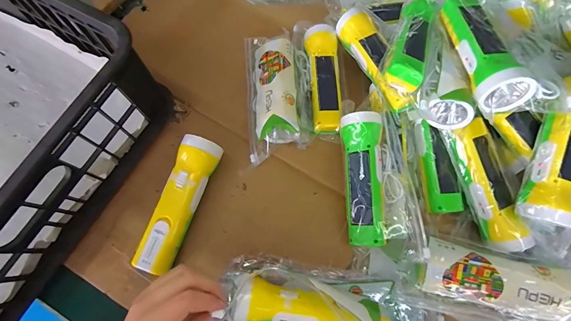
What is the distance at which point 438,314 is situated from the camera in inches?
13.98

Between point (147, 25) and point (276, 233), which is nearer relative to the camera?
point (276, 233)

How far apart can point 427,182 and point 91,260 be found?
0.437m

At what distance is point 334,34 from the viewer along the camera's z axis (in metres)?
0.449

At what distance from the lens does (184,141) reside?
14.51 inches

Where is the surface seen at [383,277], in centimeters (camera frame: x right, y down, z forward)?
(12.2, 14.6, 36.4)

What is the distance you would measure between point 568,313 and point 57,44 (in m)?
0.736

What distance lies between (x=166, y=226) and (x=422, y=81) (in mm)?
342

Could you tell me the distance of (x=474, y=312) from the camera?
0.347m

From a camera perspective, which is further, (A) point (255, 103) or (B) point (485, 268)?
(A) point (255, 103)

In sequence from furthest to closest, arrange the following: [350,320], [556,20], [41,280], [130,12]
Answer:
[130,12]
[556,20]
[41,280]
[350,320]

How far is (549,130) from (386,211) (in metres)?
0.203

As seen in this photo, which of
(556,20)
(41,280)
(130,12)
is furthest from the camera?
(130,12)

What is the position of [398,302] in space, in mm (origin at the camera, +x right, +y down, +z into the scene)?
(137, 173, 354)

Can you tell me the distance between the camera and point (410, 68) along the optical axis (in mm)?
331

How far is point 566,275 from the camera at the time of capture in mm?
326

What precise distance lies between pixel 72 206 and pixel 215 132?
195 millimetres

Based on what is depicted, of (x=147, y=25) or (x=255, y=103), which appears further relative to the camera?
(x=147, y=25)

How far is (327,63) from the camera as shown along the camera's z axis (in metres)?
0.437

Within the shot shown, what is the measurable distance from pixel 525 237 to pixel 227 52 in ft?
1.684

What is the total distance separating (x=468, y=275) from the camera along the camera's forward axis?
0.335 metres

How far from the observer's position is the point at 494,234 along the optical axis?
1.180 feet

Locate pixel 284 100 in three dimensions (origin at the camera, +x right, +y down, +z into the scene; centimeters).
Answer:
(-0.1, -8.0, 39.2)
